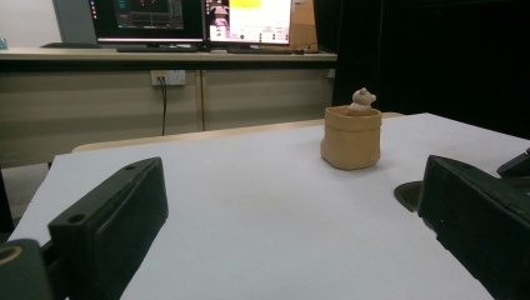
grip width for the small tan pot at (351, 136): 3.0 in.
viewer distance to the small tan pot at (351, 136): 14.5 in.
